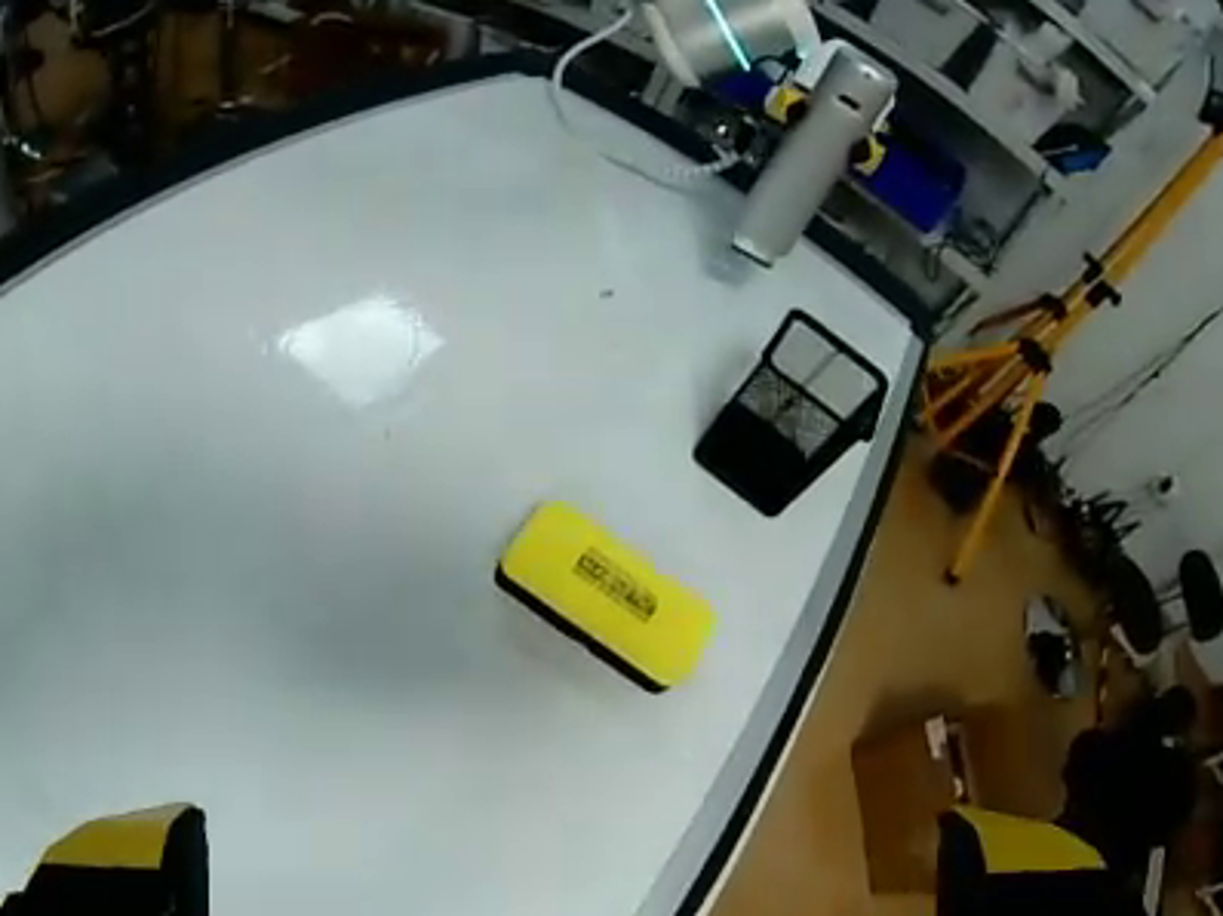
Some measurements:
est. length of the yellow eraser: 10.7cm
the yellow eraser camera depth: 31.8cm
